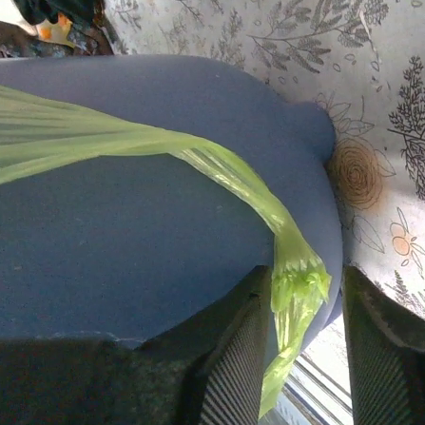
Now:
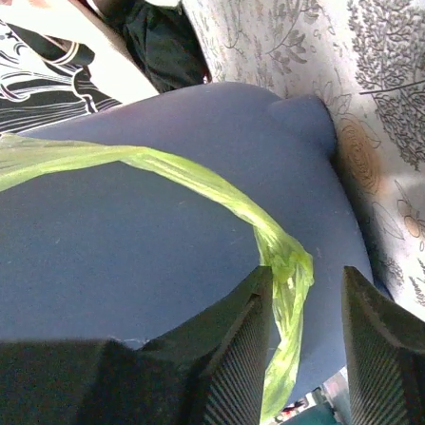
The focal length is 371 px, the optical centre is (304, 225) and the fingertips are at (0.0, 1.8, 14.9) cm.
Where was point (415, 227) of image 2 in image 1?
[404, 247]
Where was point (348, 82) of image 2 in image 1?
[376, 114]
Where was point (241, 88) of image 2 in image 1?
[245, 78]
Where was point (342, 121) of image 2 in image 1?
[348, 140]
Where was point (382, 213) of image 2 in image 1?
[365, 227]
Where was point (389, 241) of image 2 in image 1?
[361, 250]
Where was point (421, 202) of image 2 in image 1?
[423, 232]
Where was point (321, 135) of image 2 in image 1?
[326, 147]
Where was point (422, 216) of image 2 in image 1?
[418, 241]
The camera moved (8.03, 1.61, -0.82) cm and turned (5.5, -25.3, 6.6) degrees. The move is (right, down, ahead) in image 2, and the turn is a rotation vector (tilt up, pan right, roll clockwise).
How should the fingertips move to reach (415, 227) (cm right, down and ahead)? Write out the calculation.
In image 1: (404, 247)
Lens distortion: small
Corrected for the turn = (404, 247) rotated by (-5.5, 25.3, -6.6) degrees = (627, 268)
Disparity in x = 627 - 415 = 212 px
Pixels from centre = 627 - 304 = 323 px
Depth = (focal length · move right - pixels from centre · move ahead) / disparity = (371 · 8.03 - 323 · (-0.82)) / 212 = (2979.13 - (-264.86)) / 212 = 3243.99 / 212 = 15.3 cm
Right of the camera = (x - centre x) · depth / focal length = (415 - 304) · 15.3 / 371 = 4.6 cm
Down from the camera = (y - centre y) · depth / focal length = (227 - 225) · 15.3 / 371 = 0.1 cm
From the fingertips = (right, down, depth) - fingertips = (4.6, 0.1, 15.3) - (0.0, 1.8, 14.9) = (4.6, -1.7, 0.4) cm
Is that point where the fingertips would close? no
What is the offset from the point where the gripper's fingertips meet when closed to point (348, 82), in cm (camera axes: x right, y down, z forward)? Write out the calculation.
In image 1: (376, 114)
Lens distortion: small
Corrected for the turn = (376, 114) rotated by (-5.5, 25.3, -6.6) degrees = (555, 115)
Disparity in x = 555 - 348 = 207 px
Pixels from centre = 555 - 304 = 251 px
Depth = (focal length · move right - pixels from centre · move ahead) / disparity = (371 · 8.03 - 251 · (-0.82)) / 207 = (2979.13 - (-205.82)) / 207 = 3184.95 / 207 = 15.4 cm
Right of the camera = (x - centre x) · depth / focal length = (348 - 304) · 15.4 / 371 = 1.8 cm
Down from the camera = (y - centre y) · depth / focal length = (82 - 225) · 15.4 / 371 = -5.9 cm
From the fingertips = (right, down, depth) - fingertips = (1.8, -5.9, 15.4) - (0.0, 1.8, 14.9) = (1.8, -7.7, 0.5) cm
Is that point where the fingertips would close? no
